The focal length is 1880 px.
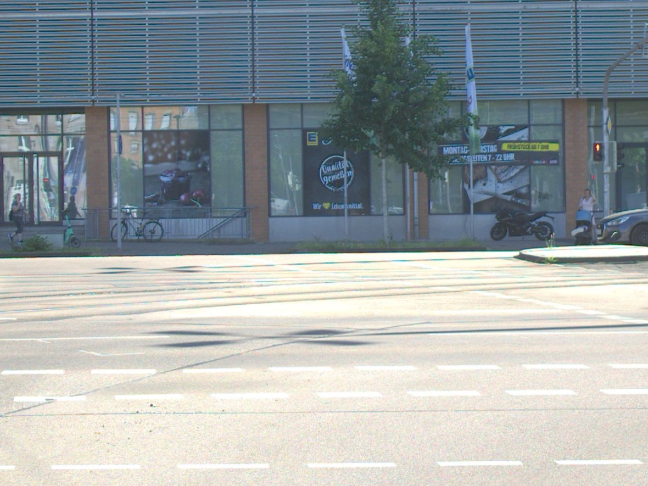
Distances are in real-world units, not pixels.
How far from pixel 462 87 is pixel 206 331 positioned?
116ft

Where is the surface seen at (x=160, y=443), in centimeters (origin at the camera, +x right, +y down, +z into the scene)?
(-96, 117, 1106)

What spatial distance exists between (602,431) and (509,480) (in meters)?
1.98

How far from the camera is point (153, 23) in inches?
2470

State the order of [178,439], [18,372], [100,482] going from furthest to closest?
[18,372], [178,439], [100,482]

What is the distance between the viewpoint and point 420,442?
1130cm

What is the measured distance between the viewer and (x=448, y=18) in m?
62.3

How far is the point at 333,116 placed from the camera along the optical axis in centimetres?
6314

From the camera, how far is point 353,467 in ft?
33.9

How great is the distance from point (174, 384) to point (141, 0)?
49637 millimetres

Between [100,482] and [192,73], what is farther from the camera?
[192,73]

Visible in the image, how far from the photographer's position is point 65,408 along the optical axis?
1283cm

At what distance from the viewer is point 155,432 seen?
37.9ft

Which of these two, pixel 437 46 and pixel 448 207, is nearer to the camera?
pixel 437 46

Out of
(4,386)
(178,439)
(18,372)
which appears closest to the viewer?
(178,439)

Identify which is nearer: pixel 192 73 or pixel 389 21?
pixel 389 21

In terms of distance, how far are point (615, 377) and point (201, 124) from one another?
49.4 meters

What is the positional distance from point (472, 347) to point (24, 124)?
5032 cm

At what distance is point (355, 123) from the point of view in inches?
2149

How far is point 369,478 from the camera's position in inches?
393

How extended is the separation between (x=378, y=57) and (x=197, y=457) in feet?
172

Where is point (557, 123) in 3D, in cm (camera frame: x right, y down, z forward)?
(781, -397, 6279)

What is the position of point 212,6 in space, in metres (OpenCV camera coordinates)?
(-3.70, -7.82, 62.60)
